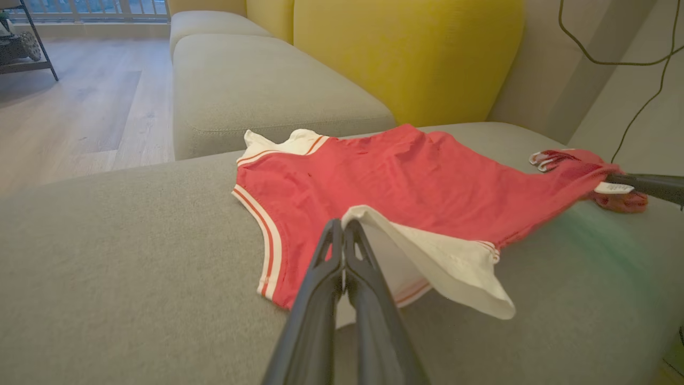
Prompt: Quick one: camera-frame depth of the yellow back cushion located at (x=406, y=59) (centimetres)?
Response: Approx. 73 centimetres.

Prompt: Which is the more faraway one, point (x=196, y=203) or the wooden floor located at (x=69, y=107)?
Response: The wooden floor located at (x=69, y=107).

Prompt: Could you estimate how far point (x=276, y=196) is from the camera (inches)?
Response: Approx. 12 inches.

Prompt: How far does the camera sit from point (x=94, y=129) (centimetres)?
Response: Approx. 114 centimetres.

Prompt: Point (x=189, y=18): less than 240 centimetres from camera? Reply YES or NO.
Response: YES.

